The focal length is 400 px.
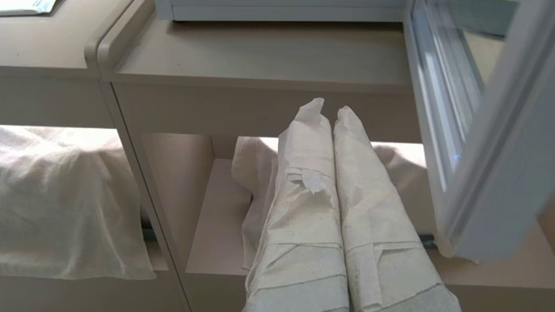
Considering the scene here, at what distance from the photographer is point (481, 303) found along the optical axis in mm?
875

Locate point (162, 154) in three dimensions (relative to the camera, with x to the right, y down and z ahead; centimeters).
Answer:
(-19.7, -0.2, 70.1)

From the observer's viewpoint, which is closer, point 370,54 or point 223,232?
point 370,54

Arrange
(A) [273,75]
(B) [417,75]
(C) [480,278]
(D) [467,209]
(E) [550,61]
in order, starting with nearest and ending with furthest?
(E) [550,61] → (D) [467,209] → (B) [417,75] → (A) [273,75] → (C) [480,278]

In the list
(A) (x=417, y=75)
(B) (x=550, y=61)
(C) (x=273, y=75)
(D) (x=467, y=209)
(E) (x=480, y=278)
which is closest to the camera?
(B) (x=550, y=61)

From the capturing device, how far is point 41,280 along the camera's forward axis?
35.54 inches

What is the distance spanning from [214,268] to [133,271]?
17.1 centimetres

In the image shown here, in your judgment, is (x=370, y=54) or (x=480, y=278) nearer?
(x=370, y=54)

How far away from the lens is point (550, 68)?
186 millimetres

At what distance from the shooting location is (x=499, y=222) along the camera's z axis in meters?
0.259

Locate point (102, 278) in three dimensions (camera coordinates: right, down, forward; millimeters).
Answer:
(-384, 268, 896)

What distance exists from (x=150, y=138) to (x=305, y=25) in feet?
0.972

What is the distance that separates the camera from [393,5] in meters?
0.564

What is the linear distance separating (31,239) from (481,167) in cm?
93.9

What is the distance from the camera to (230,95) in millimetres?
524

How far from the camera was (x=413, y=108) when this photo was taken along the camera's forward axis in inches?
20.33

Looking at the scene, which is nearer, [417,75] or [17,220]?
[417,75]

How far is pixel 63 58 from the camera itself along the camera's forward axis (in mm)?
531

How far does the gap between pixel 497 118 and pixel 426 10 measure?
31.2cm

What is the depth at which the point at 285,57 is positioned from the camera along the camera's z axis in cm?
53.5

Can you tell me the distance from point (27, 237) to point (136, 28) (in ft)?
1.927

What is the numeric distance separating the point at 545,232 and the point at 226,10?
873 mm

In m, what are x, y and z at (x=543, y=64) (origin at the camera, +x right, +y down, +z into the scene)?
(0.129, -0.044, 0.189)
